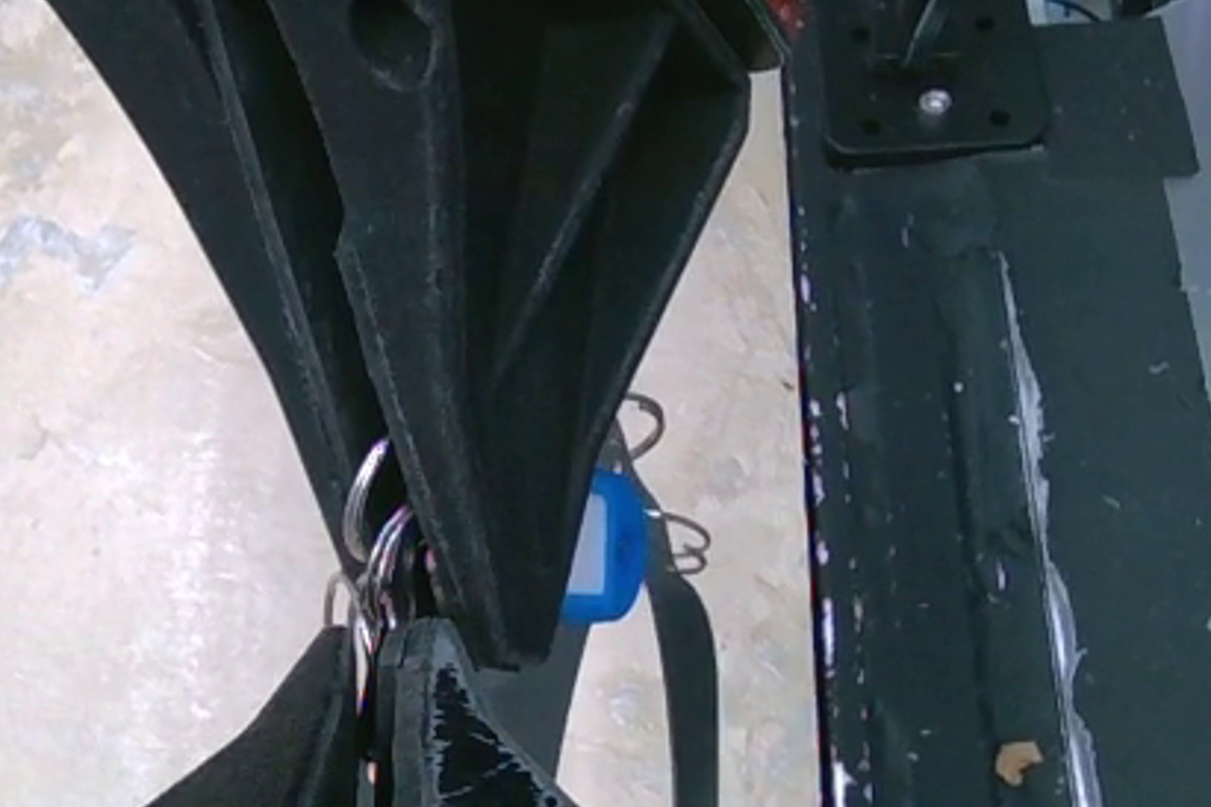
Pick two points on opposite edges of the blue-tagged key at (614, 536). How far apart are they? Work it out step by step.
True size ~ 2.1 cm
Opposite edges: (595, 622), (628, 479)
Size in the image = sqrt((628 - 595)**2 + (622 - 479)**2) = 147 px
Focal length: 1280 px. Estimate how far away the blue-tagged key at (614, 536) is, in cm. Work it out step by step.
Distance = focal length * true size / size in the image = 1280 * 2.1 / 147 = 18.3 cm
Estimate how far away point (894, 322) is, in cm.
39.6
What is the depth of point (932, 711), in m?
0.344
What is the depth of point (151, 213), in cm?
47.4
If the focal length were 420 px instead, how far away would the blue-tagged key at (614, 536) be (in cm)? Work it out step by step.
Distance = focal length * true size / size in the image = 420 * 2.1 / 147 = 6.0 cm
